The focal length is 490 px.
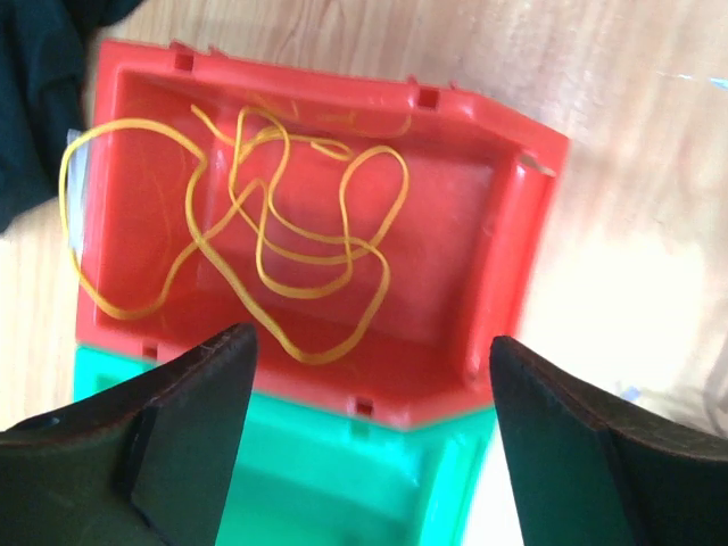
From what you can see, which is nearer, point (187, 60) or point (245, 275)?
point (187, 60)

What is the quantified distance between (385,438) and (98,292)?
127 mm

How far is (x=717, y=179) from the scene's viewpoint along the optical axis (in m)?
0.22

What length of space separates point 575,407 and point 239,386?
0.288 feet

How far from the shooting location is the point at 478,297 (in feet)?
0.67

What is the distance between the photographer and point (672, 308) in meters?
0.23

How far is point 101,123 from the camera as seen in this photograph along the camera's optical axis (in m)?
0.18

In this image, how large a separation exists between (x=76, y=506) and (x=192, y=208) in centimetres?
19.8

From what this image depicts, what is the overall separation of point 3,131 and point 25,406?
7.15 inches

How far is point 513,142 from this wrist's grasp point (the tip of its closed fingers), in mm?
92

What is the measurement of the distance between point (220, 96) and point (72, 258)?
87mm

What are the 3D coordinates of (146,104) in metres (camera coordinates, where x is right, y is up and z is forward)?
(-0.084, 0.065, 0.191)

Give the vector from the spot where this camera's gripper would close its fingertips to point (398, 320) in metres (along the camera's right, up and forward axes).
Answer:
(0.016, -0.004, 0.105)

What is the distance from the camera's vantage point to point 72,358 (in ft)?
0.98

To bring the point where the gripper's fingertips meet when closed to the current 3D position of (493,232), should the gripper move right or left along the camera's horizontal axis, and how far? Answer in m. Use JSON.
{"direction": "right", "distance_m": 0.051}

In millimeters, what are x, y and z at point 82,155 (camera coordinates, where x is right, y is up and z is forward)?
(-108, 45, 190)

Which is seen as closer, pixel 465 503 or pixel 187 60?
pixel 187 60

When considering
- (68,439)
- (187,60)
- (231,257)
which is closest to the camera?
(68,439)

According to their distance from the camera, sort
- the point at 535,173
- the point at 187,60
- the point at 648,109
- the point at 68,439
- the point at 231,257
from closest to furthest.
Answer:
1. the point at 68,439
2. the point at 187,60
3. the point at 535,173
4. the point at 648,109
5. the point at 231,257

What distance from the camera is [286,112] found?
0.20 meters

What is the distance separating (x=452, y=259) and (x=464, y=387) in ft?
0.22

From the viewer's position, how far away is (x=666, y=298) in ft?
0.76

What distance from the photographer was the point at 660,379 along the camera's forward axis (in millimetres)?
238

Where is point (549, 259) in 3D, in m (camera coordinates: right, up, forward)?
(0.091, 0.006, 0.238)

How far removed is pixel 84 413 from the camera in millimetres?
79

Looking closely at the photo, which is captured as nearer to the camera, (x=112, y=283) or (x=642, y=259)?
(x=112, y=283)

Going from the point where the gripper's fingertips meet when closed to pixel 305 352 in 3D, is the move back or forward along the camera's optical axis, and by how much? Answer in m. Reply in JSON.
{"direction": "forward", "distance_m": 0.060}
